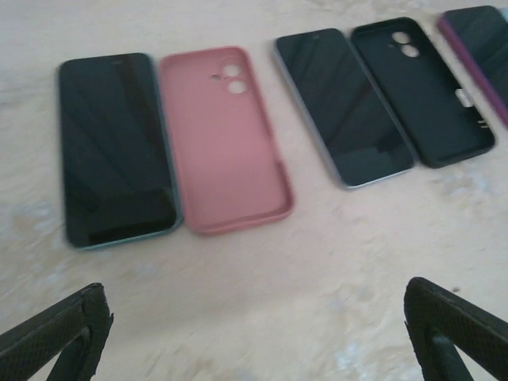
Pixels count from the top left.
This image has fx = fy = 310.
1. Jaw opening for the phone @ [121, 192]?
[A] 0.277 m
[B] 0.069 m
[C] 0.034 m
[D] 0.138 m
B
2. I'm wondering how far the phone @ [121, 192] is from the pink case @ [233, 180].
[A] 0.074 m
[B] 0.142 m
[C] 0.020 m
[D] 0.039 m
A
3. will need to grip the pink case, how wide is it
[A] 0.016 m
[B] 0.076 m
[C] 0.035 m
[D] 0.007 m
B
